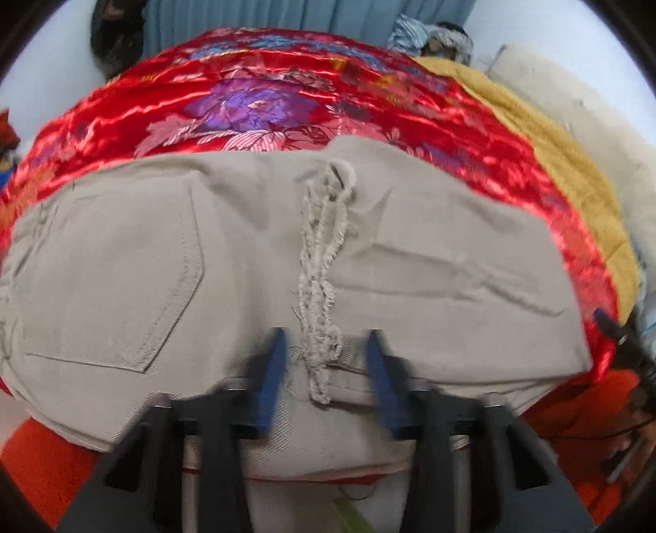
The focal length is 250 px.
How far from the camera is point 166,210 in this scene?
12.0 centimetres

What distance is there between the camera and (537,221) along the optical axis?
0.636ft

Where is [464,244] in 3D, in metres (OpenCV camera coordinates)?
(0.102, -0.021, 0.166)

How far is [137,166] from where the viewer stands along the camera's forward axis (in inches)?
5.23

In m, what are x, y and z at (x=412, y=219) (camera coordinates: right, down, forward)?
(0.060, -0.037, 0.167)

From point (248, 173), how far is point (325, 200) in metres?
0.056

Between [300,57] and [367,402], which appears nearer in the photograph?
[367,402]

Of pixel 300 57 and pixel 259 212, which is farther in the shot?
pixel 300 57

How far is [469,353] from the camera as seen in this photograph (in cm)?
12.6

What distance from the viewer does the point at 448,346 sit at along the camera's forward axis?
12.6 centimetres

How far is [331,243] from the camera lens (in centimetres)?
14.3

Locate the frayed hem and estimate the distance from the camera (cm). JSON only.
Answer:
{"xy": [322, 287], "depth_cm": 12.8}

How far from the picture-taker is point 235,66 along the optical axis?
291 millimetres

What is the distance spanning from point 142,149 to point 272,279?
0.200 metres

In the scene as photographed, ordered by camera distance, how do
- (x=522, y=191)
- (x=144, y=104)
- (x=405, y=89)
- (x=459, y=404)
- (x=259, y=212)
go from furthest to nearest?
1. (x=405, y=89)
2. (x=522, y=191)
3. (x=144, y=104)
4. (x=259, y=212)
5. (x=459, y=404)

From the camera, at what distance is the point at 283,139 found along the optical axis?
205 millimetres

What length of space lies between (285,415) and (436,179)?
0.683 ft

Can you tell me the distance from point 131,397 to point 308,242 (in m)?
0.121
